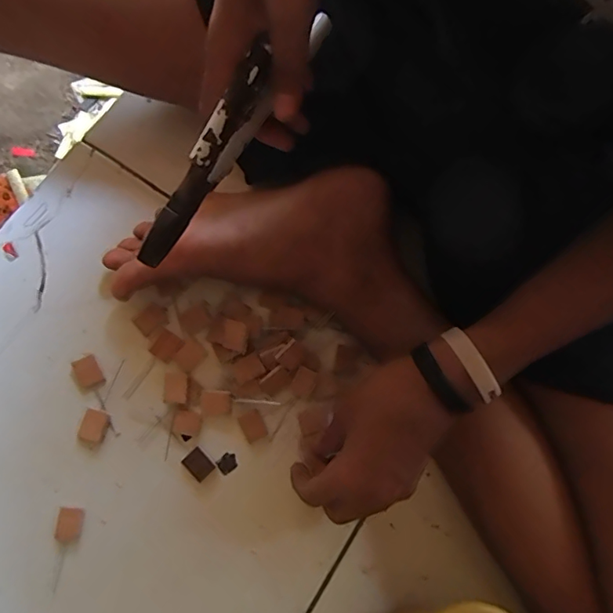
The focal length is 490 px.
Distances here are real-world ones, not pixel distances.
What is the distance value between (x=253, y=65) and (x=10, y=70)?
0.419 metres

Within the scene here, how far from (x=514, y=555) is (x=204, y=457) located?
244 mm

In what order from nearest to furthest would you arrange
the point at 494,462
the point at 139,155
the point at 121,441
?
the point at 494,462, the point at 121,441, the point at 139,155

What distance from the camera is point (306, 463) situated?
0.381 meters

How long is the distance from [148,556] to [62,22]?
41.9 centimetres

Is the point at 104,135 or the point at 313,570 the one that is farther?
the point at 104,135

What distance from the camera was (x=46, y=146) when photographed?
553 millimetres

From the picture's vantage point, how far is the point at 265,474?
1.337 feet

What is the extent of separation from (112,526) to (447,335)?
0.975 ft

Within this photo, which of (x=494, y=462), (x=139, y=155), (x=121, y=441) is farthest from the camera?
(x=139, y=155)

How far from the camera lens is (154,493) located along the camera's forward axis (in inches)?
15.56

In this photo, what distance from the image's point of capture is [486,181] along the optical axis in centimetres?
36.4

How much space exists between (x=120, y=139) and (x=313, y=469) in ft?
1.129

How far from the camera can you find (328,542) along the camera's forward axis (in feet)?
1.308

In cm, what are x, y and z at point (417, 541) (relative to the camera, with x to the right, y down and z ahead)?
(9.3, 19.7, 41.1)

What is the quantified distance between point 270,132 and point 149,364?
0.707 feet

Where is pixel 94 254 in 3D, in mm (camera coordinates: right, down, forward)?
(-186, -46, 431)

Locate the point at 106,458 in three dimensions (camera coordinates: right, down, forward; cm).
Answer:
(-16.3, 12.4, 39.9)

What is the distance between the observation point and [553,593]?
33.8cm

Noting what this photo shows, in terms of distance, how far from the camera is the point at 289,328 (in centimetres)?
42.5

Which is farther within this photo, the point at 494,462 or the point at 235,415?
the point at 235,415

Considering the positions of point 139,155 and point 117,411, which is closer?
point 117,411

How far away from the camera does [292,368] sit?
41.9cm
